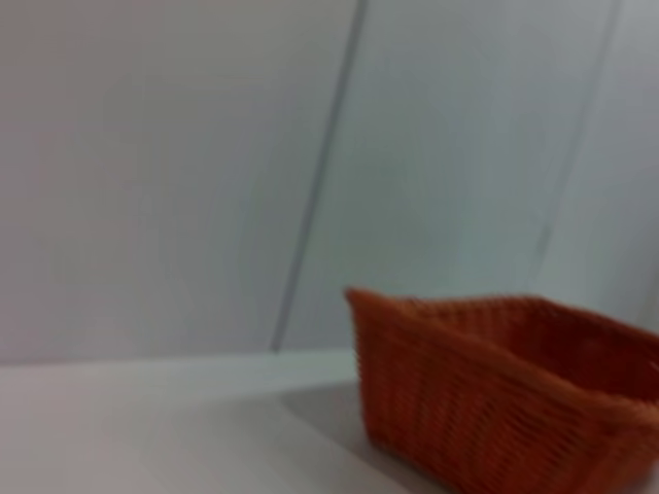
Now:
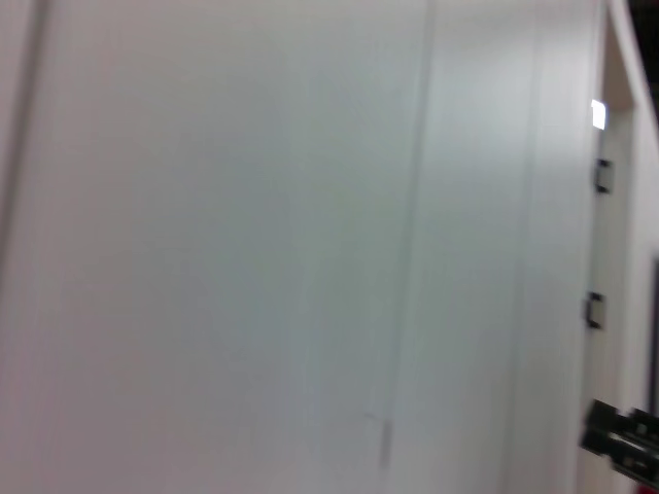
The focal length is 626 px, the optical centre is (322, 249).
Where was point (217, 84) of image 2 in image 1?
[486, 21]
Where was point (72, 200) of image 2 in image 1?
[401, 95]
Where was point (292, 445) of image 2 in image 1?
[508, 262]
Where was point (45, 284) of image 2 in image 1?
[385, 140]
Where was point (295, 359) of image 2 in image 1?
[516, 207]
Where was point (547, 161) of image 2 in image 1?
out of view
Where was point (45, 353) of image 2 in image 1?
[382, 177]
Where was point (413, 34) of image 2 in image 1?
out of view
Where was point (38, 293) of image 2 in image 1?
[381, 145]
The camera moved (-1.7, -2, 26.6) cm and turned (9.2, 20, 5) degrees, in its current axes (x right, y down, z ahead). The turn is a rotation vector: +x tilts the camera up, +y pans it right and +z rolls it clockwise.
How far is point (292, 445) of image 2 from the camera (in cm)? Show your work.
Match in image 1: (508, 262)
Lens distortion: small
With the camera's turn undone = (508, 262) rotated by (-9.2, -20, -5) degrees = (290, 356)
Parallax in y = 356 - 445 = -89 px
Pixels from centre = 356 - 249 = 107 px
Depth = (focal length * move down - pixels from centre * move ahead) / parallax = (626 * (-2) - 107 * 26.6) / (-89) = (-1252 - 2846.2) / (-89) = -4098.2 / (-89) = 46.0 cm
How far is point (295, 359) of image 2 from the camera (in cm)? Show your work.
Match in image 1: (516, 207)
Lens distortion: small
With the camera's turn undone = (516, 207) rotated by (-9.2, -20, -5) degrees = (292, 302)
Parallax in y = 302 - 359 = -57 px
Pixels from centre = 302 - 249 = 53 px
Depth = (focal length * move down - pixels from centre * move ahead) / parallax = (626 * (-2) - 53 * 26.6) / (-57) = (-1252 - 1409.8) / (-57) = -2661.8 / (-57) = 46.7 cm
